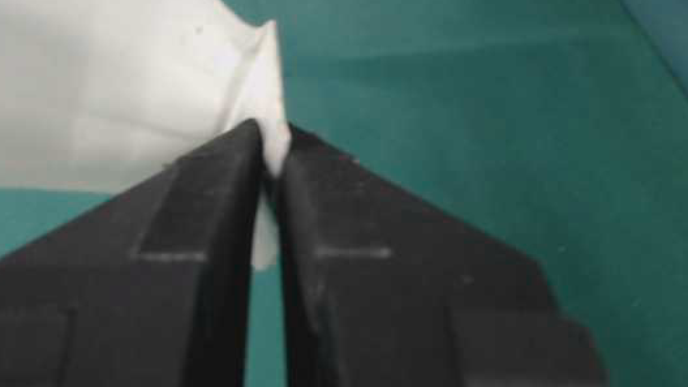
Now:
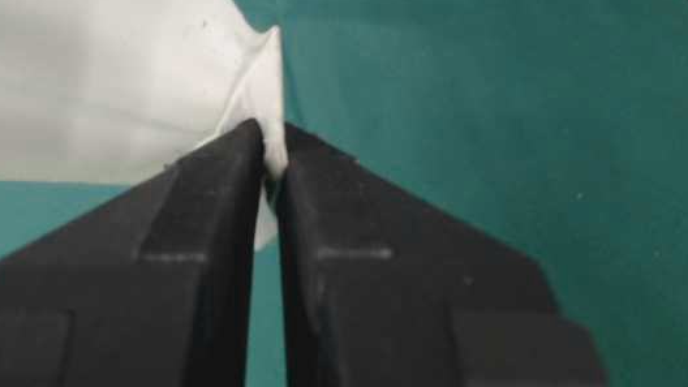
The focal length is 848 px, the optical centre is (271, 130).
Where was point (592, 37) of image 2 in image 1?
[573, 98]
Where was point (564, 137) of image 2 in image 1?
[546, 192]
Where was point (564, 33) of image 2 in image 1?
[547, 94]
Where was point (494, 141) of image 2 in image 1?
[478, 195]
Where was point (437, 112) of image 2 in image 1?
[424, 167]
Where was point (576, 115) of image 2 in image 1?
[557, 172]
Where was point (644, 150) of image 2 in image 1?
[623, 206]
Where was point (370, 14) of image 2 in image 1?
[361, 75]
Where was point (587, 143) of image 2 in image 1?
[567, 199]
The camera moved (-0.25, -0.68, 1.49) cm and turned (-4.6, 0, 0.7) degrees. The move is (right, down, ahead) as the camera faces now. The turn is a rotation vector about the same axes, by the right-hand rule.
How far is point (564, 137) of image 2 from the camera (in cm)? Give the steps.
In image 1: (546, 192)
Lens distortion: small
Without the rotation = (546, 192) rotated by (4.6, 0, -0.7) degrees = (546, 120)
Shift in x = 546 − 564 = -18 px
Pixels from centre = 546 − 271 = 275 px
Depth = (focal length × move right − pixels from centre × move ahead) ÷ shift = (848 × (-0.25) − 275 × 1.49) ÷ (-18) = (-212 − 409.75) ÷ (-18) = -621.75 ÷ (-18) = 34.5 cm
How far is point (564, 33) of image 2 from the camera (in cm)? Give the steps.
In image 1: (547, 94)
Lens distortion: small
Without the rotation = (547, 94) rotated by (4.6, 0, -0.7) degrees = (548, 22)
Shift in x = 548 − 564 = -16 px
Pixels from centre = 548 − 271 = 277 px
Depth = (focal length × move right − pixels from centre × move ahead) ÷ shift = (848 × (-0.25) − 277 × 1.49) ÷ (-16) = (-212 − 412.73) ÷ (-16) = -624.73 ÷ (-16) = 39.0 cm
